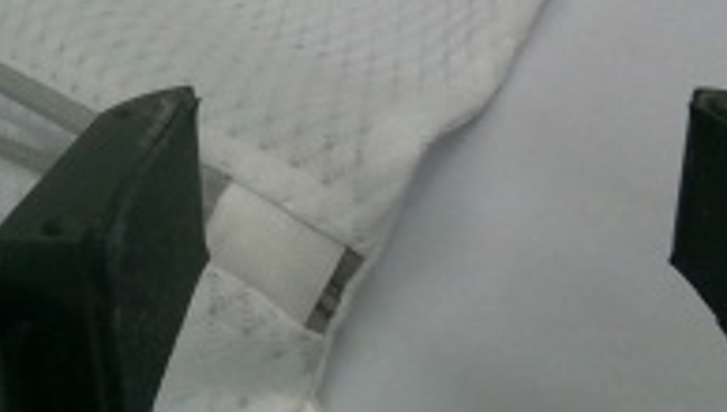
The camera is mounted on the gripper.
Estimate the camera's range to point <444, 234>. 6.6 inches.
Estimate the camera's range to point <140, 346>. 3.2 inches.
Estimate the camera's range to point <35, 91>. 7.9 inches.
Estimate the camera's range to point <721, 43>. 7.3 inches.
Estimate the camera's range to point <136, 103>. 3.9 inches.
